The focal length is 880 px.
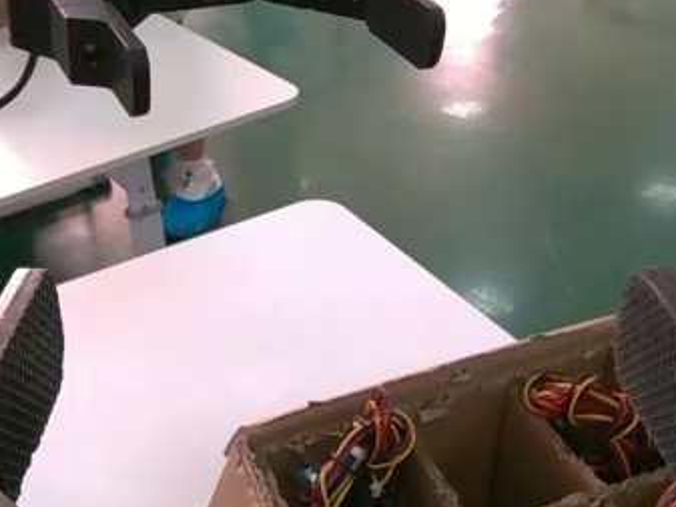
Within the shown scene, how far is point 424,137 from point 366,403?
2060 millimetres

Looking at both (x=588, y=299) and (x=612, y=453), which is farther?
(x=588, y=299)

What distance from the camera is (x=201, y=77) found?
56.03 inches

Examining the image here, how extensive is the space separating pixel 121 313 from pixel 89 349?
2.51 inches

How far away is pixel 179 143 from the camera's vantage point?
4.099 ft

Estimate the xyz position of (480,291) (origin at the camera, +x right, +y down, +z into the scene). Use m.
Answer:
(0.302, 0.082, 1.906)

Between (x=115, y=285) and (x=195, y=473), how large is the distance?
312 millimetres

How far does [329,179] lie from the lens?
2294 mm

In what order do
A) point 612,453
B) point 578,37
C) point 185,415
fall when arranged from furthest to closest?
point 578,37
point 185,415
point 612,453

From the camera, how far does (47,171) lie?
1165 mm

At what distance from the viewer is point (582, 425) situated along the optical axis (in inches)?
18.70

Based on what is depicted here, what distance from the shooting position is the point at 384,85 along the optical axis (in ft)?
9.076

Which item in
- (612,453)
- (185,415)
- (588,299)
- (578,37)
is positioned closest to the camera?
(612,453)

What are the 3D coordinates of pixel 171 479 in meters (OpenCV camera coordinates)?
(-0.149, 0.201, 0.769)

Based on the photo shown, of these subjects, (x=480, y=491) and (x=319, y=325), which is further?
(x=319, y=325)

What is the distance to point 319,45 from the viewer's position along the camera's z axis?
304.3 centimetres

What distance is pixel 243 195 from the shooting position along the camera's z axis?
223.8 cm

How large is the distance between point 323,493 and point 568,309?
149.2 centimetres

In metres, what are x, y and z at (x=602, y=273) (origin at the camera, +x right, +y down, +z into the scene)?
(0.572, 0.044, 1.947)

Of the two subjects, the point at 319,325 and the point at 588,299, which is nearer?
the point at 319,325

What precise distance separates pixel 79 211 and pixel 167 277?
127.5 centimetres

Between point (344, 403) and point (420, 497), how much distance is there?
63 millimetres

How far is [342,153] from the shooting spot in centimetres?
239.9
